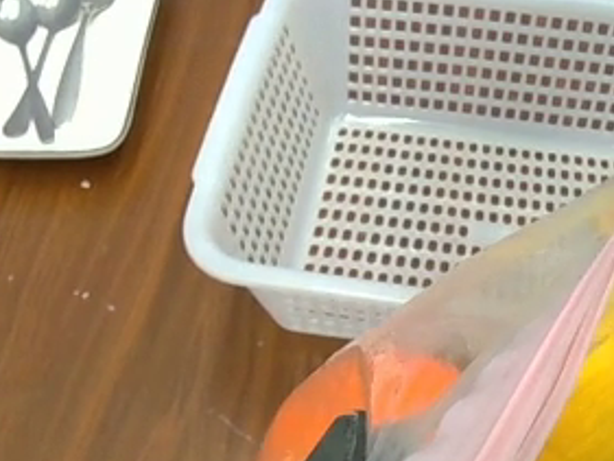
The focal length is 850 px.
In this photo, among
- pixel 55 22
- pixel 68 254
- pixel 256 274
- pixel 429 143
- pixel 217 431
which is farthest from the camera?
pixel 55 22

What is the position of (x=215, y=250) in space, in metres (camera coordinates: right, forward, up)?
(-0.045, 0.440, -0.011)

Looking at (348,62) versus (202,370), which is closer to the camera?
(202,370)

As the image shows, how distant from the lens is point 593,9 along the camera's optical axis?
55.1 cm

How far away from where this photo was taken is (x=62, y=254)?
0.576m

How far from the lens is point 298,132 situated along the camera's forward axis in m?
0.584

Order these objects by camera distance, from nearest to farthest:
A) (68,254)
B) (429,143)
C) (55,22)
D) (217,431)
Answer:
1. (217,431)
2. (68,254)
3. (429,143)
4. (55,22)

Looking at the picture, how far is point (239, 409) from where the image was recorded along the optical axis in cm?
49.5

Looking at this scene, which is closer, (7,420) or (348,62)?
(7,420)

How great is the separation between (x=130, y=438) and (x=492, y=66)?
34.2 cm

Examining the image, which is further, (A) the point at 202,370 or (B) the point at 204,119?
(B) the point at 204,119

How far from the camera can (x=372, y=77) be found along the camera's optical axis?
617 millimetres

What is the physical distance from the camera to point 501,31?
57.5 centimetres

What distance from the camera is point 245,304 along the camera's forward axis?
543 millimetres

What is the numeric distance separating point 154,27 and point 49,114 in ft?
0.417

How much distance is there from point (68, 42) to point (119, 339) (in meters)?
0.275

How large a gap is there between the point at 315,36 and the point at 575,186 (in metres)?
0.206

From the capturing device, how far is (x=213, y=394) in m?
0.503

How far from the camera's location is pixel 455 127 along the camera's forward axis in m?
0.624

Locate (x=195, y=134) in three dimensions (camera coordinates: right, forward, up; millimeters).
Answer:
(-79, 642, 69)

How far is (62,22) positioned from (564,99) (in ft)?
1.289

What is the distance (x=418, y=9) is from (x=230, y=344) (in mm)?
255

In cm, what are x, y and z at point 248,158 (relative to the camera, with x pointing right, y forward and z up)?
(-3.3, 50.7, 4.1)
